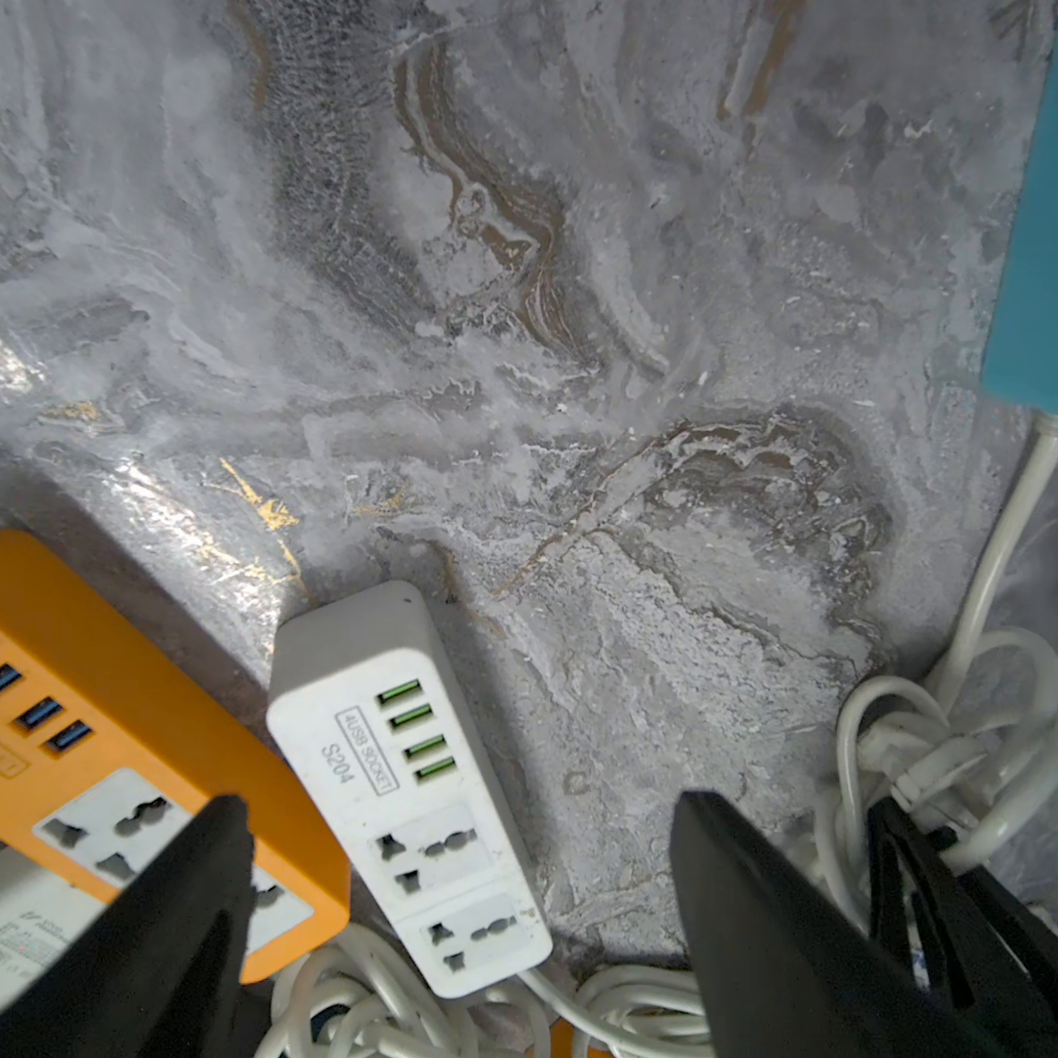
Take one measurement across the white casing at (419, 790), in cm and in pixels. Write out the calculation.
Physical size ≈ 5.1 cm
Opposite edges: (332, 826), (488, 762)
Size in the image = √((488 - 332)² + (826 - 762)²) = 169 px
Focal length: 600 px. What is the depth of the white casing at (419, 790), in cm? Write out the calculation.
Depth = focal length · physical size / size in the image = 600 · 5.1 / 169 = 18.1 cm
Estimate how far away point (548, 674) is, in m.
0.22
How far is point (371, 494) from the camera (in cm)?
17.7
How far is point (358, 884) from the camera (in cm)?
24.3
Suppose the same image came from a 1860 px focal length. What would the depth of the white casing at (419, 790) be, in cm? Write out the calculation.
Depth = focal length · physical size / size in the image = 1860 · 5.1 / 169 = 56.1 cm
